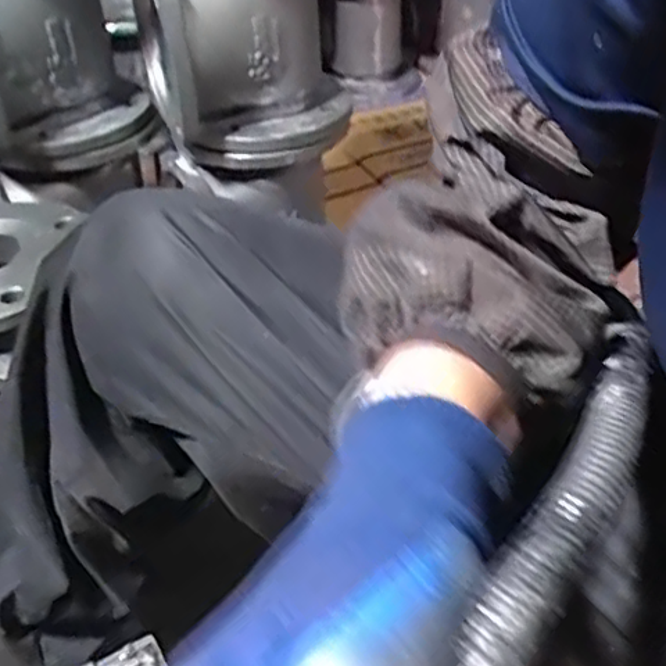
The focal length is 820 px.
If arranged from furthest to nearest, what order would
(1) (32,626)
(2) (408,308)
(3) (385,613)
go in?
(1) (32,626) > (2) (408,308) > (3) (385,613)

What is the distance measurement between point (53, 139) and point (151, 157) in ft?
0.404

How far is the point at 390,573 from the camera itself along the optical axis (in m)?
0.206

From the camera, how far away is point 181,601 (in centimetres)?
70.0

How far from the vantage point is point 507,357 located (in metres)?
0.292

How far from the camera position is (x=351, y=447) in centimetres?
25.4

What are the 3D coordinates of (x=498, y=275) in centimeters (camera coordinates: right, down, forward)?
(6.0, -2.1, 29.3)

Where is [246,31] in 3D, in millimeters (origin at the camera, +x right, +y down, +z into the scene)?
(-78, -272, 727)

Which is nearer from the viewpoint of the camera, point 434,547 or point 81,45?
point 434,547

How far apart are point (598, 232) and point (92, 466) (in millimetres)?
309

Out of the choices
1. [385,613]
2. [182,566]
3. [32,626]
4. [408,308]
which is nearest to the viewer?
[385,613]

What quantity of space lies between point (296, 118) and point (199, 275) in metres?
0.396

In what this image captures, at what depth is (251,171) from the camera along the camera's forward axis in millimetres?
778

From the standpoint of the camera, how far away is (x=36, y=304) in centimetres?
48.4

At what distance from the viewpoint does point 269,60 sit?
725 mm

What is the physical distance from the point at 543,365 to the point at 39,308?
1.025 feet

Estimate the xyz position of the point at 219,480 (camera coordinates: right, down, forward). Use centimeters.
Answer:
(-6.4, 8.4, 47.2)

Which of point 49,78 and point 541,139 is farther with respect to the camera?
point 49,78

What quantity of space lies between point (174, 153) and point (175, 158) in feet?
0.081

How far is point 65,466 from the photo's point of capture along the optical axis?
0.481 meters

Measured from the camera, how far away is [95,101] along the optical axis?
0.775 metres

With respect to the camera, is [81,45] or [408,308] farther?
[81,45]

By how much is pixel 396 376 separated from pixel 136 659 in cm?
30.9
